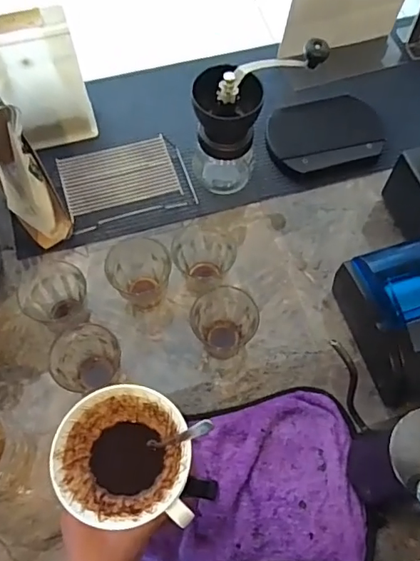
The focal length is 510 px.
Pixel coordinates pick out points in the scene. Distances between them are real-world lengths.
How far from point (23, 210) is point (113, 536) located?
0.430 meters

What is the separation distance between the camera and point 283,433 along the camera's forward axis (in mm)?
601

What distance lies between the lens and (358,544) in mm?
544

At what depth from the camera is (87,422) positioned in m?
0.446

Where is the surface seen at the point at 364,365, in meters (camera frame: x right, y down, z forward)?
(0.195, 0.107, 0.631)

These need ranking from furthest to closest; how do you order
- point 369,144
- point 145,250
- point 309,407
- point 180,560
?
point 369,144
point 145,250
point 309,407
point 180,560

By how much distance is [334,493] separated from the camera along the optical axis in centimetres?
57.0

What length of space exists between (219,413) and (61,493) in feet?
0.813

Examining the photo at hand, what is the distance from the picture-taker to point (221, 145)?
0.675m

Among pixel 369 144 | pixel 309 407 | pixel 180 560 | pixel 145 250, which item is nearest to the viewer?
pixel 180 560

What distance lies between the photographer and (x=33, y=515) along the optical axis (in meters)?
0.565

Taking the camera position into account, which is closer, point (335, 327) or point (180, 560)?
point (180, 560)

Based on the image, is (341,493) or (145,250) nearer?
(341,493)

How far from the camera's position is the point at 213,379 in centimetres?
63.5

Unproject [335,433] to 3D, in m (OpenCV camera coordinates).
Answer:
(0.151, 0.184, 0.600)

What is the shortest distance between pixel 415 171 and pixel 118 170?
15.60 inches

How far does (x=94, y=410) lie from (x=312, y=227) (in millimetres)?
426

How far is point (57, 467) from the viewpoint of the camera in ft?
1.367

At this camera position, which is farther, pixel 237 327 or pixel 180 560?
pixel 237 327

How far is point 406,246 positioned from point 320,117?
0.280 m

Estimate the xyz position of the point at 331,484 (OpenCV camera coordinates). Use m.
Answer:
(0.140, 0.236, 0.575)

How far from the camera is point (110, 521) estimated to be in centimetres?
40.0

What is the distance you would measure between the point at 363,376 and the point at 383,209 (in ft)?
0.889
